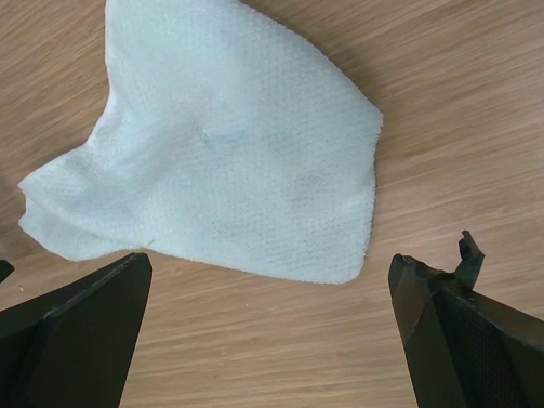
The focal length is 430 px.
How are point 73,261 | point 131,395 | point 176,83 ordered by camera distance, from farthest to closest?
point 131,395, point 73,261, point 176,83

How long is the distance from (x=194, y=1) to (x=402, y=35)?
0.399 ft

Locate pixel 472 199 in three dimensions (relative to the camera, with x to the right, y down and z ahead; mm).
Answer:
(121, -3, 255)

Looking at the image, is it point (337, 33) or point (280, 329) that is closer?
point (337, 33)

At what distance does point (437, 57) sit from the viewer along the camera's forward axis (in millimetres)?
240

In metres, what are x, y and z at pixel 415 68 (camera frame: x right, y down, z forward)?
(0.083, -0.078, 0.245)

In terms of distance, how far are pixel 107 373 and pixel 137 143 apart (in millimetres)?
228

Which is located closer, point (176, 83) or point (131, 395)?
point (176, 83)

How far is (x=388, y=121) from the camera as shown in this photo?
25.9 cm

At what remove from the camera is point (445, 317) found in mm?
103

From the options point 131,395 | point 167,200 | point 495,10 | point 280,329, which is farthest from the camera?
point 131,395

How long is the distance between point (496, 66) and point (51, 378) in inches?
9.79

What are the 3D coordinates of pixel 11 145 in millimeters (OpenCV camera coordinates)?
(-231, -52, 376)

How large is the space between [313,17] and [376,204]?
122 mm

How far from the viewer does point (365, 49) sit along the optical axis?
25.2 cm

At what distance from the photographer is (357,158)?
0.252 m

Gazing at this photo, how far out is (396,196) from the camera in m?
0.270

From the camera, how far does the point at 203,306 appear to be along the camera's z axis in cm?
35.2

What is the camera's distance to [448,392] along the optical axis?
10.0 cm

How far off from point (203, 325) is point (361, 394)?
0.456ft

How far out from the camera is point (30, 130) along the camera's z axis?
0.362 m

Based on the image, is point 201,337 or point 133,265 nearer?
point 133,265

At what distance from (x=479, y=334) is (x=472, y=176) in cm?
18.8
